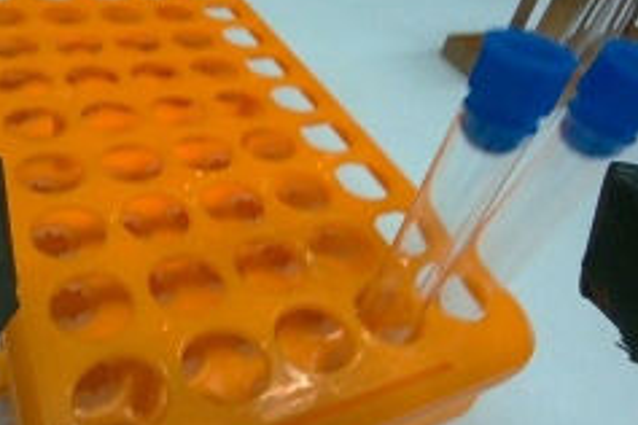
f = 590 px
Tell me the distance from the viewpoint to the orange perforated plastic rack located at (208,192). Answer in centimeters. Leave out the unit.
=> 17
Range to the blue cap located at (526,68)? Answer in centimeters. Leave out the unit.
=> 10
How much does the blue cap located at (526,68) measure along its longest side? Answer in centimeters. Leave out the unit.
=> 2
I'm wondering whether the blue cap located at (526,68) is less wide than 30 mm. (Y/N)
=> Y
